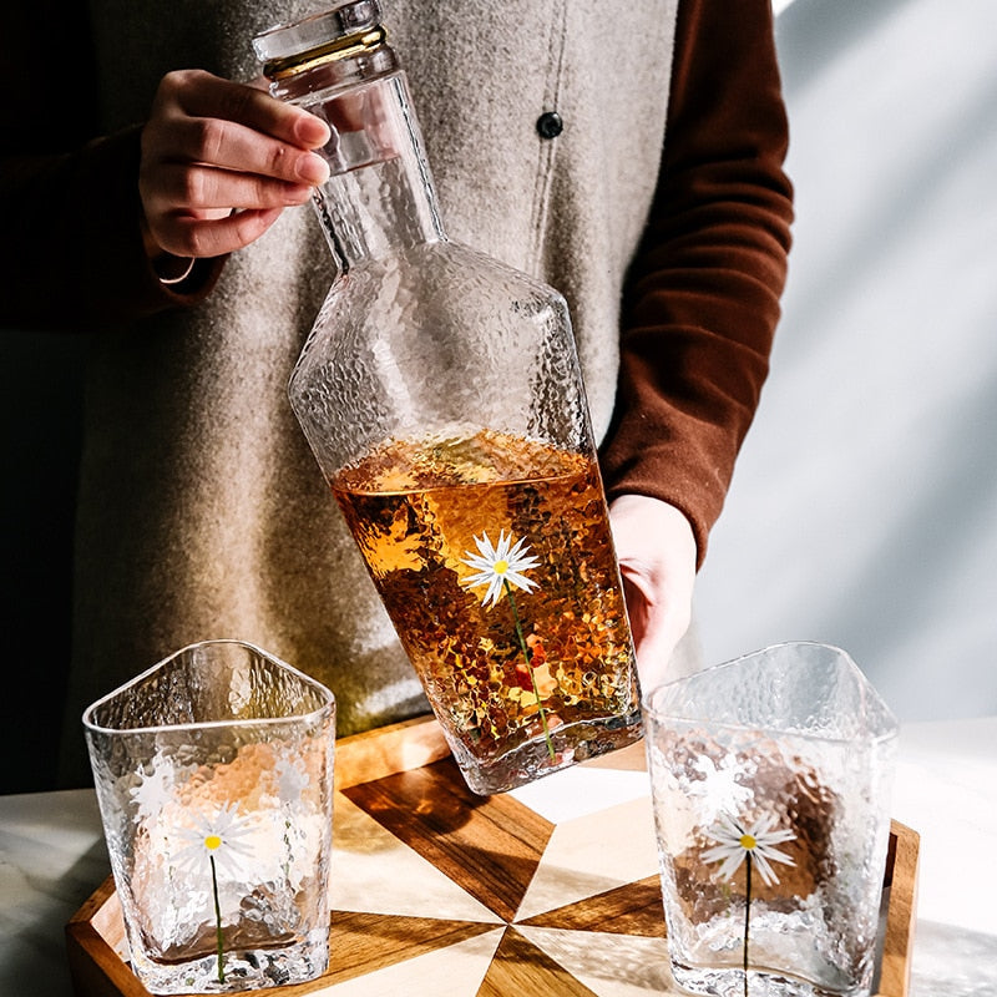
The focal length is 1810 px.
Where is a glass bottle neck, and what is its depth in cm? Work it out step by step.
Position in the image: (374, 171)
Edge pixels: (362, 84), (384, 256)
Apparent span = √((384 − 362)² + (256 − 84)²) = 173 px
Real span ≈ 5.8 cm
Distance = focal length × real span / apparent span = 1810 × 5.8 / 173 = 60.7 cm
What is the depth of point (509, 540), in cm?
59.7
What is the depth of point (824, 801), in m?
0.54
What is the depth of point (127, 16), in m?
0.80
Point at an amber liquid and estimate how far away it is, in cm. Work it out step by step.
Position in the image: (525, 629)
Edge pixels: (423, 443), (582, 757)
Apparent span = √((582 − 423)² + (757 − 443)²) = 352 px
Real span ≈ 11.8 cm
Distance = focal length × real span / apparent span = 1810 × 11.8 / 352 = 60.7 cm
